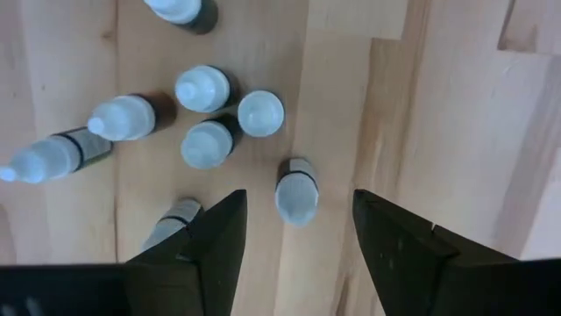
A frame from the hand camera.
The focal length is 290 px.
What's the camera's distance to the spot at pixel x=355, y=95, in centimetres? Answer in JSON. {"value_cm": 13.7}
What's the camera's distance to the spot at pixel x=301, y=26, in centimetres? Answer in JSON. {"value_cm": 13.0}
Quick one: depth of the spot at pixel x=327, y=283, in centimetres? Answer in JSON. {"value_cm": 16.3}
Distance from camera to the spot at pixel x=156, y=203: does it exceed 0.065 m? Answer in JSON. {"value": true}
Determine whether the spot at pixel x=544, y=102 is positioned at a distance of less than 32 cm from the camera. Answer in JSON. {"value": true}
